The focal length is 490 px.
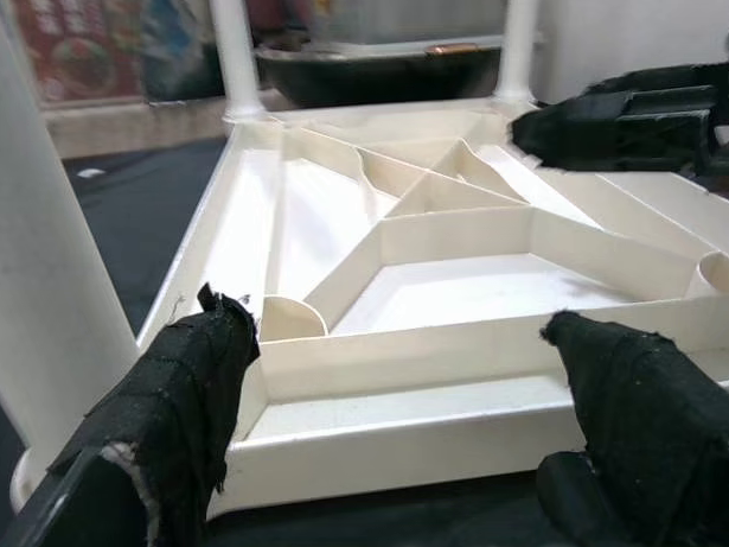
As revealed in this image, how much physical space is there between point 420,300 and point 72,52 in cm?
82.6

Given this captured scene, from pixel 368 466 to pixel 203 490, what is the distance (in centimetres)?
8.4

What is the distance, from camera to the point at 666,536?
0.224 ft

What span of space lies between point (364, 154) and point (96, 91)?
26.20 inches

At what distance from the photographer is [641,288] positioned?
22.9 cm

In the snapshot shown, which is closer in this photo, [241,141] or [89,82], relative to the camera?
[241,141]

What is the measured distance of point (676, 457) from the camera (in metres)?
0.066

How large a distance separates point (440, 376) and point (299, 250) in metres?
0.136

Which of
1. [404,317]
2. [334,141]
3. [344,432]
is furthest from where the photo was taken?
[334,141]

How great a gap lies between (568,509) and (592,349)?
0.092 ft

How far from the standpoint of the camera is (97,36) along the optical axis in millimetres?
783

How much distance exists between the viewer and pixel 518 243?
270 millimetres

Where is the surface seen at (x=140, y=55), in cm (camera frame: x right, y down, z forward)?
(-37.0, -36.1, 80.2)

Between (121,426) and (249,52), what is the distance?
1.687 feet

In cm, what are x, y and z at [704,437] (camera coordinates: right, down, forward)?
(4.4, 2.1, 6.1)

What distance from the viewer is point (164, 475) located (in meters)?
0.063

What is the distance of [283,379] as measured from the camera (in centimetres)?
17.9

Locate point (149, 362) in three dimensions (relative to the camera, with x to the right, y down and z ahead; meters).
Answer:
(-0.032, 0.013, 0.074)

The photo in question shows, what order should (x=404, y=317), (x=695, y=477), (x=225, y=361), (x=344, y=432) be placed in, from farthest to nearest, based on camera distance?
1. (x=404, y=317)
2. (x=344, y=432)
3. (x=225, y=361)
4. (x=695, y=477)

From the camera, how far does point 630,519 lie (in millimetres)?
76

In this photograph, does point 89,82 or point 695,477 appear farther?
point 89,82

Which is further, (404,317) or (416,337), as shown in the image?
(404,317)

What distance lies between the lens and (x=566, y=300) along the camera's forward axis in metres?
0.234
